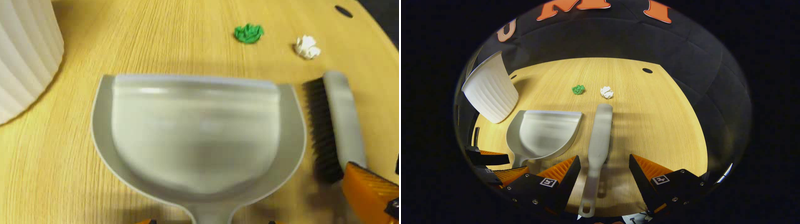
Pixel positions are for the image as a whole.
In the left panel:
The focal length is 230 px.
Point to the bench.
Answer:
(53,172)

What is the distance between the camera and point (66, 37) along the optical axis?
27.7 cm

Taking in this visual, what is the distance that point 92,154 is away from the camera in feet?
0.633

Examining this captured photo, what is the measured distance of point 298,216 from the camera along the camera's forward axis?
6.99 inches

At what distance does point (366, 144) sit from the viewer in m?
0.232

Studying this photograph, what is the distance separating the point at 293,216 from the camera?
0.584ft

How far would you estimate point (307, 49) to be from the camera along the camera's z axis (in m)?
0.291

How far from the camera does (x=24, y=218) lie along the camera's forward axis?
0.487 ft
